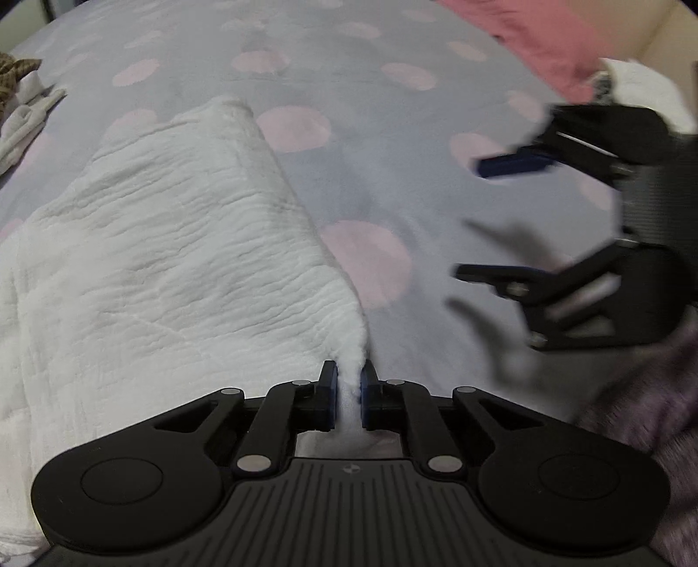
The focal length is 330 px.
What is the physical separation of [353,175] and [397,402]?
167 millimetres

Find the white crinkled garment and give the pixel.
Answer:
(165,244)

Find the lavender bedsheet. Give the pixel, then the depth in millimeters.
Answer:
[374, 144], 236 millimeters

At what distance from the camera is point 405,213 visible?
0.703 ft

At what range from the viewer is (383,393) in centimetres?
10.8

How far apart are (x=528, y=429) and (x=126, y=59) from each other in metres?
0.530

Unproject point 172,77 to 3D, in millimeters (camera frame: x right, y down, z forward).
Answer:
(-192, -231, 257)

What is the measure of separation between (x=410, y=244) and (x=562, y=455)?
0.166m

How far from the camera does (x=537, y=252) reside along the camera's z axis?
0.735 ft

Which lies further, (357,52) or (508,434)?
(357,52)

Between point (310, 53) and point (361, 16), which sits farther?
point (361, 16)

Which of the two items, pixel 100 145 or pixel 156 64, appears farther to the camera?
pixel 156 64

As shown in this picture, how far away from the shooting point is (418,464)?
0.200 feet

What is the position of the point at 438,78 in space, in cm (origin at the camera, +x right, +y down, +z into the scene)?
(9.8, -23.7, 29.9)

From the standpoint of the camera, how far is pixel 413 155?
0.781 feet

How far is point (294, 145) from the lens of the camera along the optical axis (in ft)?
0.732

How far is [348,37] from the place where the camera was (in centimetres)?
31.8

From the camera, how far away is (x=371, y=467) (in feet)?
0.198

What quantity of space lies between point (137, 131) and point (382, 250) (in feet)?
0.799
